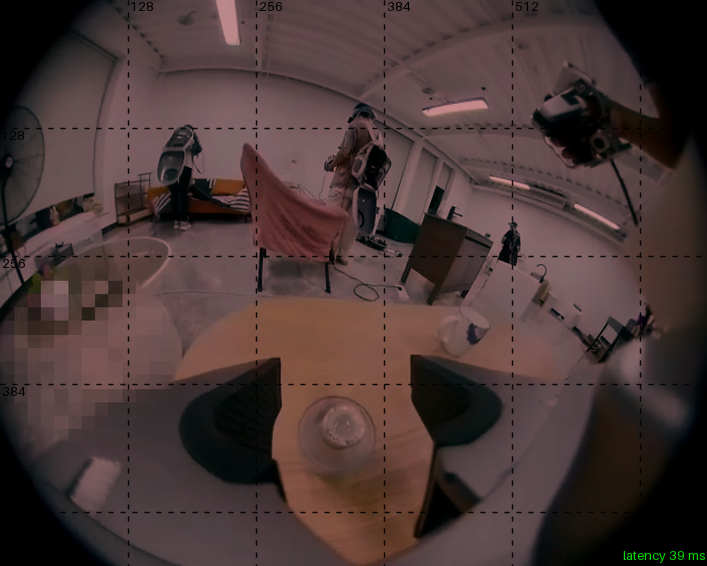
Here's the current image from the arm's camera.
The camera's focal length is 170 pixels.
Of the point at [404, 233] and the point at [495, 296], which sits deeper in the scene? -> The point at [404, 233]
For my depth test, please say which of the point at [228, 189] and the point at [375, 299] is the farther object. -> The point at [228, 189]
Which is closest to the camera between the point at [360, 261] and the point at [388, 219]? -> The point at [360, 261]
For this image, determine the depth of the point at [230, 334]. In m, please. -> 0.24 meters
